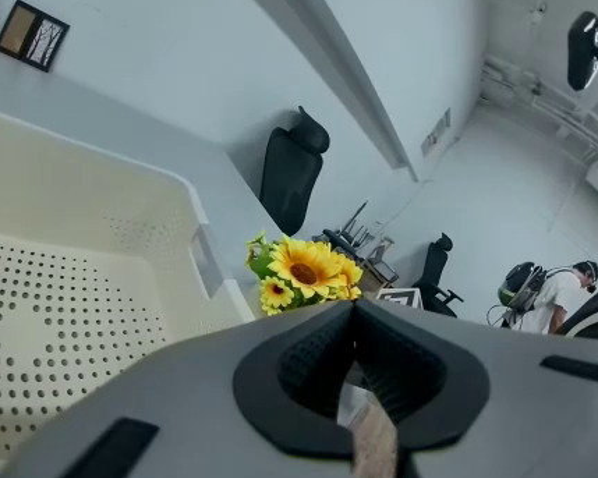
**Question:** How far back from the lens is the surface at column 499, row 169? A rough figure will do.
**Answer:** 171 centimetres

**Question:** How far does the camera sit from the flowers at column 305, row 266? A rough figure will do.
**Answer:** 27 centimetres

